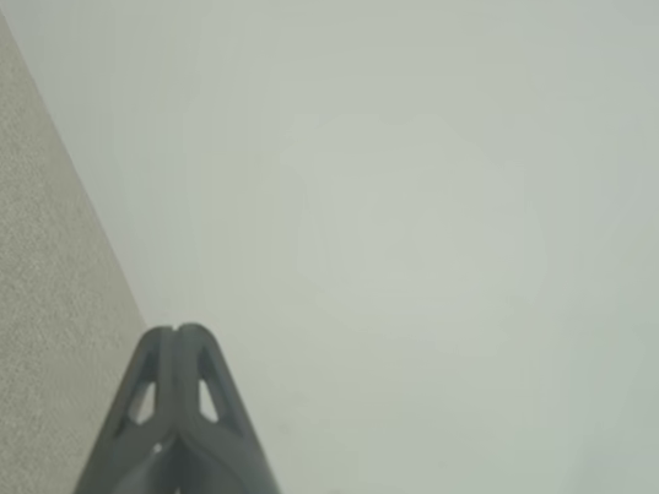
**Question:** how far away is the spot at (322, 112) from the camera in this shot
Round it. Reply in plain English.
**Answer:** I'd say 0.60 m.

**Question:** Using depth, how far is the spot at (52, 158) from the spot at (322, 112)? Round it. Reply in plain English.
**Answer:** Approximately 0.29 m.

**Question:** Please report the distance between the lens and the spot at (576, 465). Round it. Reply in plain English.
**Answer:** Around 0.90 m.

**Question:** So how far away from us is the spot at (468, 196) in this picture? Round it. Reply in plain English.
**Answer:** The spot at (468, 196) sits about 0.67 m away.

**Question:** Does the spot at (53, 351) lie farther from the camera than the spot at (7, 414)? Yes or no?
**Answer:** Yes

